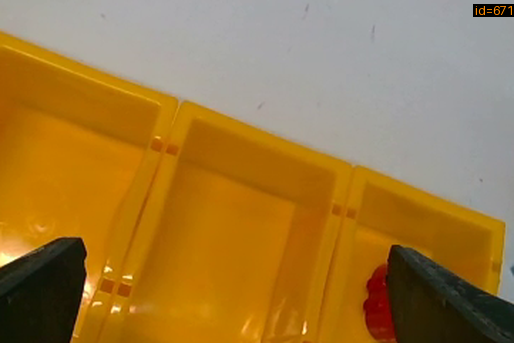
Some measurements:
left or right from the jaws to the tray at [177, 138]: Left.
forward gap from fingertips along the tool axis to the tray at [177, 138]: 0.16 meters.
